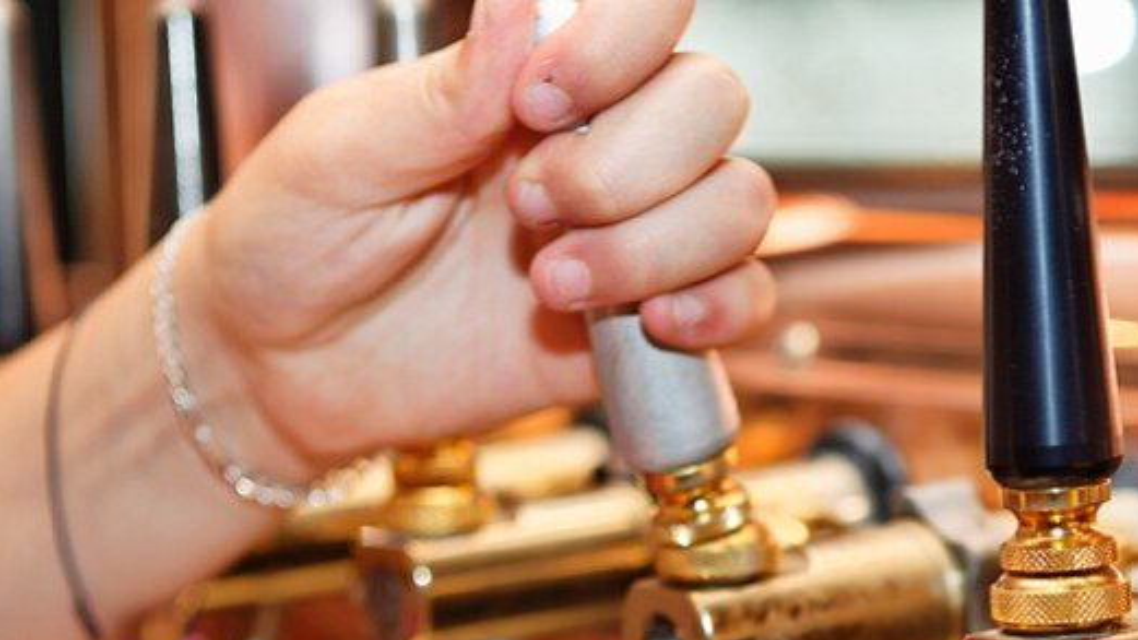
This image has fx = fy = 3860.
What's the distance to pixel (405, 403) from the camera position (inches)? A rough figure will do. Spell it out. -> thirty inches
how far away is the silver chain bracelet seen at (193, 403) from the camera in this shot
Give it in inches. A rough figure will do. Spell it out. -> thirty-one inches
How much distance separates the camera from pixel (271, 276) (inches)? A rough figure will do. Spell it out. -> twenty-nine inches
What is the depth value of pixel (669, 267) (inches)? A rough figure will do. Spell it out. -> twenty-seven inches
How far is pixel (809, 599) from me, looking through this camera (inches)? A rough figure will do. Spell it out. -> twenty-seven inches
